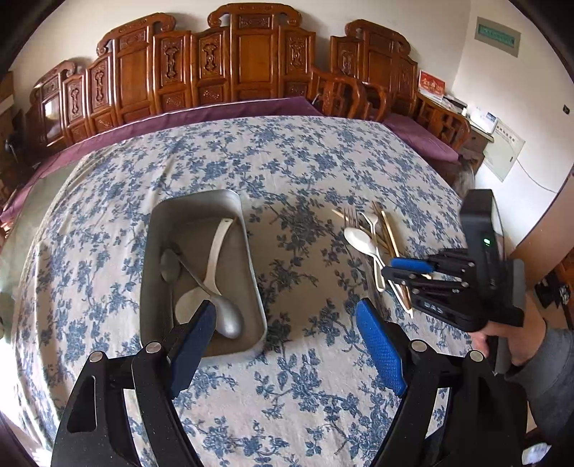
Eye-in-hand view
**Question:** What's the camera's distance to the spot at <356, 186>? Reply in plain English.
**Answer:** Estimated at 15.8 inches.

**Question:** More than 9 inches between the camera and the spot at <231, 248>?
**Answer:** yes

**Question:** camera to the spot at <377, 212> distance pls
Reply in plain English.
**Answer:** Approximately 14.2 inches.

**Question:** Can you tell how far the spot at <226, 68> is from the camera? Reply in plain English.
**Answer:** Close to 34.7 inches.

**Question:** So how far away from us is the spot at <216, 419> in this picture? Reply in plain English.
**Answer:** I'd say 6.3 inches.

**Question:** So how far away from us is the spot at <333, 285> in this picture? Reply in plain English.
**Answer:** The camera is 10.6 inches from the spot at <333, 285>.

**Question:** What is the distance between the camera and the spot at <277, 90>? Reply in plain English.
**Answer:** Around 40.7 inches.

